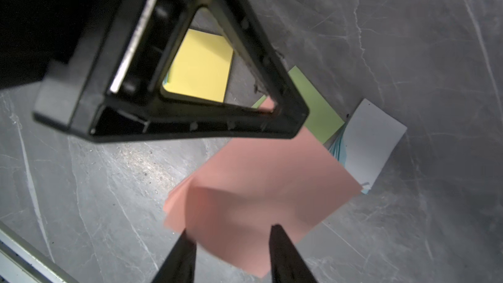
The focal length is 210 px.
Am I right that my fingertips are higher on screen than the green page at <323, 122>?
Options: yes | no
no
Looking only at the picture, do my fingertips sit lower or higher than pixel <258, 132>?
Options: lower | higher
lower
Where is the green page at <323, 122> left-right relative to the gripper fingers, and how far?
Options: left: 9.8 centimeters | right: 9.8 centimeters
right: 9.8 centimeters
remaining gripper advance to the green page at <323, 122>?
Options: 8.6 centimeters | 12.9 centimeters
12.9 centimeters
